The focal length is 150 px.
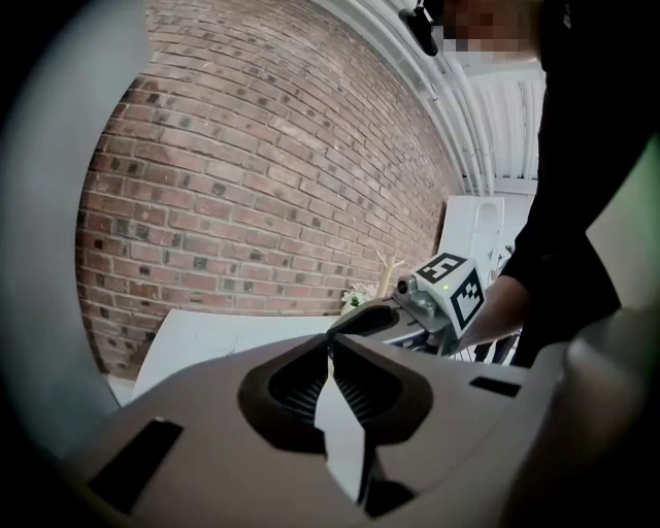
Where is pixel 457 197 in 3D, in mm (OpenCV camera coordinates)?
(1287, -636, 1265)

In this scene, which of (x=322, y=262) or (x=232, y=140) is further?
(x=322, y=262)

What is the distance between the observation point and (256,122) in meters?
0.394

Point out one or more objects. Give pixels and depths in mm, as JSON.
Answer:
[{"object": "brick wall", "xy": [258, 186], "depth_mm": 460}]

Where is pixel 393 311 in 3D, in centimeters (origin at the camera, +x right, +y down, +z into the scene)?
(8.1, 6.7, 18.7)

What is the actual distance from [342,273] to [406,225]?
24.77 inches

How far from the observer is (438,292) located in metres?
0.137

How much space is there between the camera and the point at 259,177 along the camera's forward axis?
45.5 cm

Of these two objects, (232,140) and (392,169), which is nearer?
(232,140)

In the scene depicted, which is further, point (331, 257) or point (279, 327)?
point (331, 257)

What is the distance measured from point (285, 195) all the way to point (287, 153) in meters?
0.157

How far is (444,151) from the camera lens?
1.317m

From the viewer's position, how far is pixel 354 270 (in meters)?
0.801

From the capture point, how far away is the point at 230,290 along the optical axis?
1.560ft

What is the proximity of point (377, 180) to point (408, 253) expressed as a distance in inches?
24.12

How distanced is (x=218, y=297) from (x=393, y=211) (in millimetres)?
985

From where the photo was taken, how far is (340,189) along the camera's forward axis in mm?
649

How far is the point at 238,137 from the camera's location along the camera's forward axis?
0.382 meters
